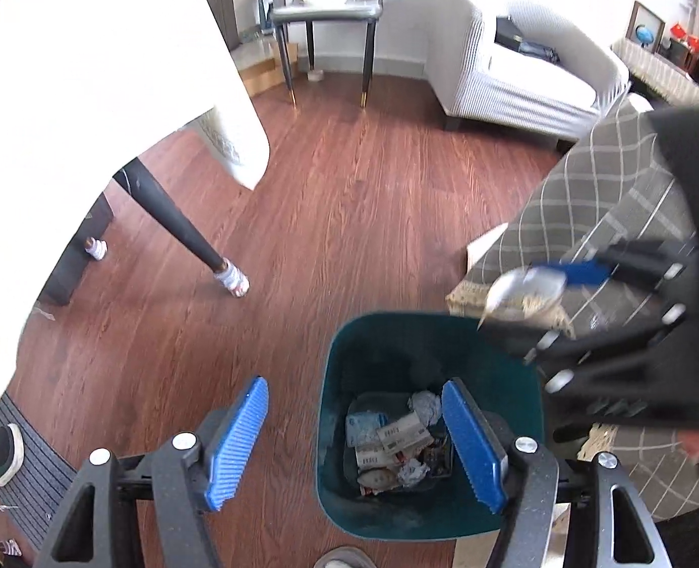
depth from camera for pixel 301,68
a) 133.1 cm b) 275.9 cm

a

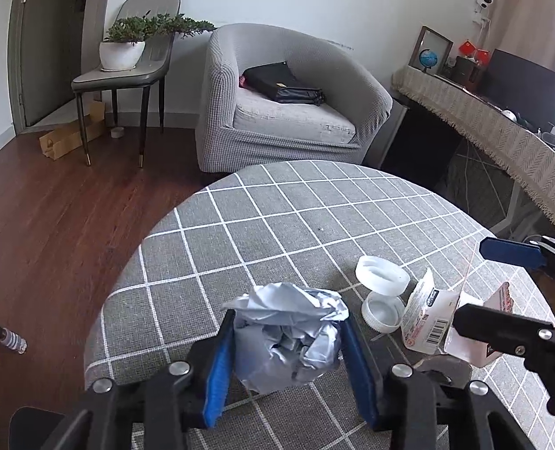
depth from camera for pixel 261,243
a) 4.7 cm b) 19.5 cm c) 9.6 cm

b

